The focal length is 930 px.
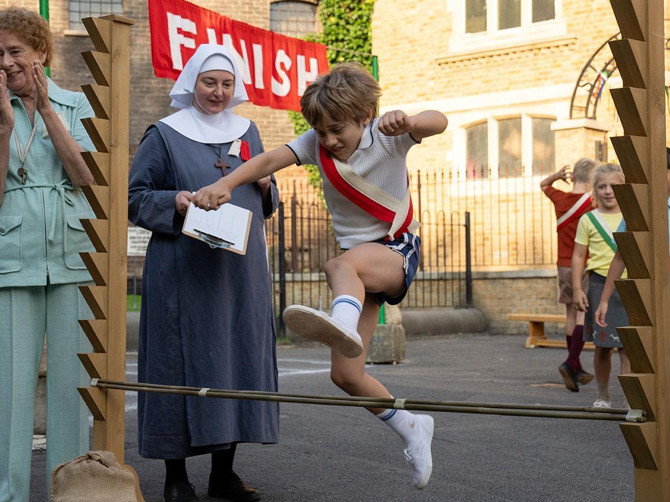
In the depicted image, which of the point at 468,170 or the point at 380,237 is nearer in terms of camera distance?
the point at 380,237

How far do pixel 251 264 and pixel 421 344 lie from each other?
9.98m

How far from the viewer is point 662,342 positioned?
269cm

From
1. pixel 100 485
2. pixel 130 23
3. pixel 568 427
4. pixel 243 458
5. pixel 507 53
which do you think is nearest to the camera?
pixel 100 485

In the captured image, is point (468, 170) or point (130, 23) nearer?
point (130, 23)

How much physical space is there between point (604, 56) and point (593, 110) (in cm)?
163

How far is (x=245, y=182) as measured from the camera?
3.69 metres

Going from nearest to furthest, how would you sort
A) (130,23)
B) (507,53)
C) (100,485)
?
1. (100,485)
2. (130,23)
3. (507,53)

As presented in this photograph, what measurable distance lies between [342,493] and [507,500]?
793mm

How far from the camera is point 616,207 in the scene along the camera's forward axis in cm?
705

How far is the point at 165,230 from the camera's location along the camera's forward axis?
14.0 ft

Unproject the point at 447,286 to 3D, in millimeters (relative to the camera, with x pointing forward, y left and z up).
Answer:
(17679, -2119, -682)

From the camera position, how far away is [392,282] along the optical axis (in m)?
3.76

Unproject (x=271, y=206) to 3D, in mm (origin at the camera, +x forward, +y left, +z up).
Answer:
(4663, 317, 225)

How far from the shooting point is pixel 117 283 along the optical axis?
385 centimetres

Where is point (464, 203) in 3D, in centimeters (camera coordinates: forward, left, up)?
(1878, -260, 96)

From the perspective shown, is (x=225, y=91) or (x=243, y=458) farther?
(x=243, y=458)

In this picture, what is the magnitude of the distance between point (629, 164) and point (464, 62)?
56.2 feet

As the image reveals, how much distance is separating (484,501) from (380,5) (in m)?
17.6

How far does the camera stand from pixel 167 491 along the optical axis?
427 cm

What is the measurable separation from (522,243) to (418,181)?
2.45 m

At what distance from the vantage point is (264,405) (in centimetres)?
439

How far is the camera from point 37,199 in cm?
374
